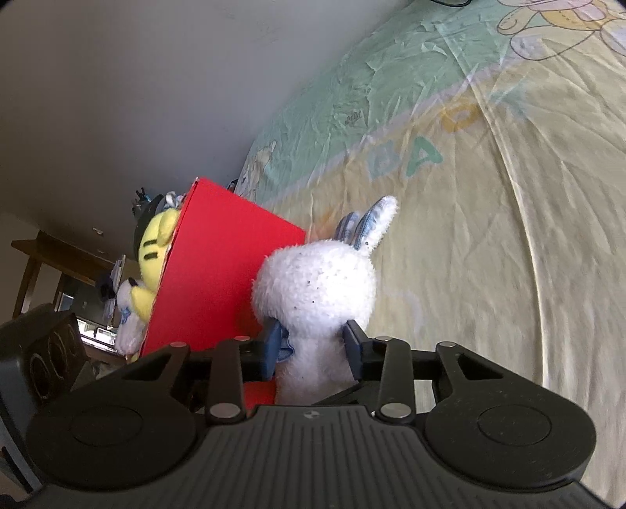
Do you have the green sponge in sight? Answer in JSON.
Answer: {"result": false}
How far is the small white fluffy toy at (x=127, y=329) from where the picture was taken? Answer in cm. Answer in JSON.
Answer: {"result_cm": 34.0}
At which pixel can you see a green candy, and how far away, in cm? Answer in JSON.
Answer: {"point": null, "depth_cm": null}
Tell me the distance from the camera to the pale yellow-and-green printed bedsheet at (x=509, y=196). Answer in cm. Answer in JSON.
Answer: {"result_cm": 14.2}
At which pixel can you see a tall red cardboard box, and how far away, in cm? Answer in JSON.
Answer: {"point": [219, 274], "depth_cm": 24.3}
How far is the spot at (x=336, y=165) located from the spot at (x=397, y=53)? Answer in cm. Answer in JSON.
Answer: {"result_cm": 18.3}
